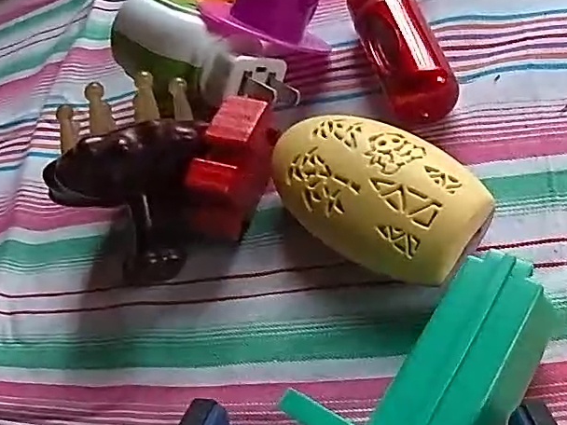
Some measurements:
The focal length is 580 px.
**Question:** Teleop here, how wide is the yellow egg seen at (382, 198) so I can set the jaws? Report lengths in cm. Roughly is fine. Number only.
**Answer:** 4

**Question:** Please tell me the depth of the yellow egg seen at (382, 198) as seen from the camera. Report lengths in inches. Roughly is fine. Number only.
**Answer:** 6

